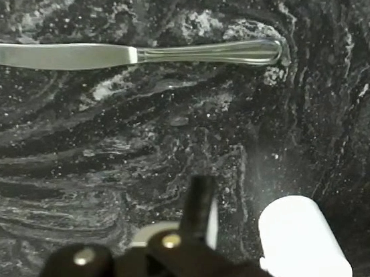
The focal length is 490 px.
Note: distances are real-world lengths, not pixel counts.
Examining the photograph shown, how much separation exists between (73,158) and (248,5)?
7.58 inches

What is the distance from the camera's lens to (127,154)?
43.1 centimetres

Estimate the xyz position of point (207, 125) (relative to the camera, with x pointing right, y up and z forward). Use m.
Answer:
(0.019, 0.011, 0.421)

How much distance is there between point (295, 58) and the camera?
0.393 metres

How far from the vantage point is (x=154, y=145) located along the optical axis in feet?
1.407

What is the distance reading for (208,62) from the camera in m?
0.391

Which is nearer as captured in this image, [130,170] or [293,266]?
[293,266]

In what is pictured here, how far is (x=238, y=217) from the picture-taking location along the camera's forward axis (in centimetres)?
48.1

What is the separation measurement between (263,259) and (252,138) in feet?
0.431

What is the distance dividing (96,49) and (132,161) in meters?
0.107

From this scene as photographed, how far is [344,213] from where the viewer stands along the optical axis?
19.32 inches

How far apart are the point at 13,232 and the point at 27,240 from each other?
0.015m

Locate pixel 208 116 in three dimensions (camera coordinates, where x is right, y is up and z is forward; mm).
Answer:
(20, 18, 417)

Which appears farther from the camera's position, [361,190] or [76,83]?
[361,190]

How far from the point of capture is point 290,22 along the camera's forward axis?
37.6 centimetres

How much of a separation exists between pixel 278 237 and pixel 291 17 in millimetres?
198

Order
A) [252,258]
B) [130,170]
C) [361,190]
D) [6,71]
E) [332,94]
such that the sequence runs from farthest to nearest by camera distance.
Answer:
[252,258], [361,190], [130,170], [332,94], [6,71]

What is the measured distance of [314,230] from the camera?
43.0 cm

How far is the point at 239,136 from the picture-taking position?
0.429 m

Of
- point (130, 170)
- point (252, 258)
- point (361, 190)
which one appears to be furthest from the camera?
point (252, 258)

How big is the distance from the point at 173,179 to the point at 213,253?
13.34 inches

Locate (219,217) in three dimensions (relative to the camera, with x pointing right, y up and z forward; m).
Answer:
(0.034, -0.077, 0.479)

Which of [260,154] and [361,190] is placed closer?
[260,154]
